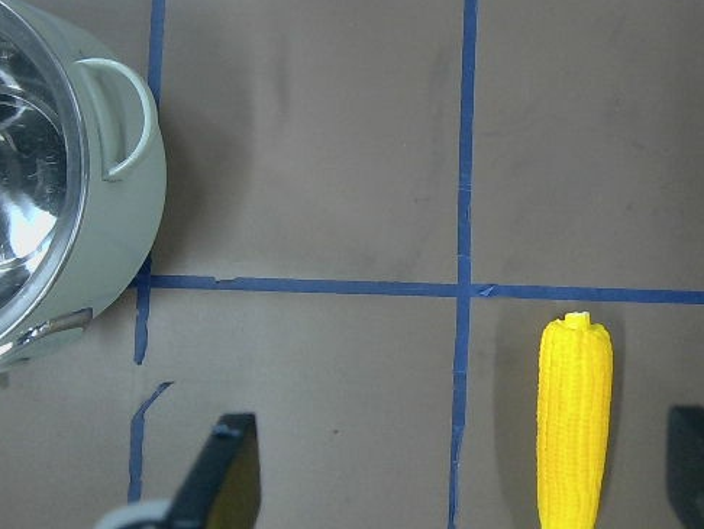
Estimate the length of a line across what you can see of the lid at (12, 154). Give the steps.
Actual size ≈ 17.8 cm
Opposite edges: (12, 10), (12, 326)
Size in pixels = 326 - 10 = 316 px
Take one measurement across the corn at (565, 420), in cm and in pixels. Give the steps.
Actual size ≈ 4.8 cm
Opposite edges: (538, 420), (609, 422)
Size in pixels = √((609 - 538)² + (422 - 420)²) = 71 px
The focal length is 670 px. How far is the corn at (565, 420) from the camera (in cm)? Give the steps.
Depth = focal length × actual size / size in pixels = 670 × 4.8 / 71 = 45.3 cm
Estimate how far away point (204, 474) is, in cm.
11.9
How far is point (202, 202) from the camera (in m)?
0.513
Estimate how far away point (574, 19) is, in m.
0.511
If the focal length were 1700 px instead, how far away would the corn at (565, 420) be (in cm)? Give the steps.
Depth = focal length × actual size / size in pixels = 1700 × 4.8 / 71 = 114.9 cm
